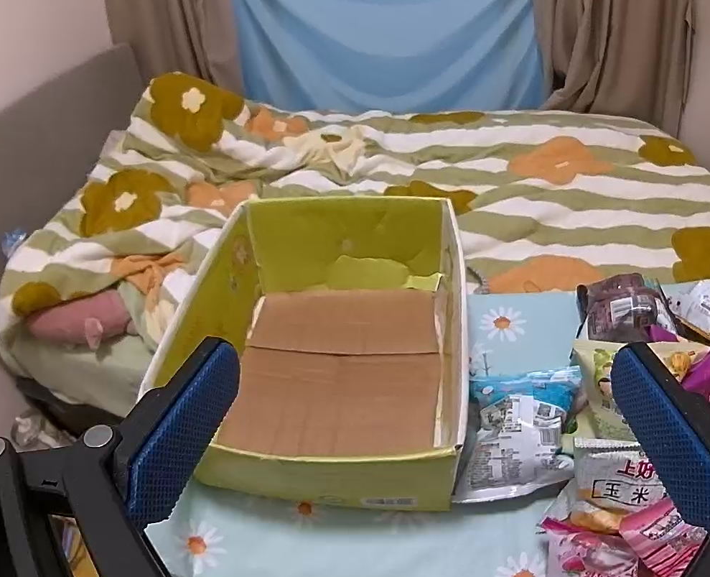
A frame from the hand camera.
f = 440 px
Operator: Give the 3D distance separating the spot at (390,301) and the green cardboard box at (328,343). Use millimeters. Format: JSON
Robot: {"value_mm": 100}
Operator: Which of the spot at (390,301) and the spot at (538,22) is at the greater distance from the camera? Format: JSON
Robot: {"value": "spot at (538,22)"}
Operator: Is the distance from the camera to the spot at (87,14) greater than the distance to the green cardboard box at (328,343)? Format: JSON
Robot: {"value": true}
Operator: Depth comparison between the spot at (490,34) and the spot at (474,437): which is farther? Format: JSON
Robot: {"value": "spot at (490,34)"}
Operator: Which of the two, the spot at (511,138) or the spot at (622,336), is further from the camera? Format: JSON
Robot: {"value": "spot at (511,138)"}
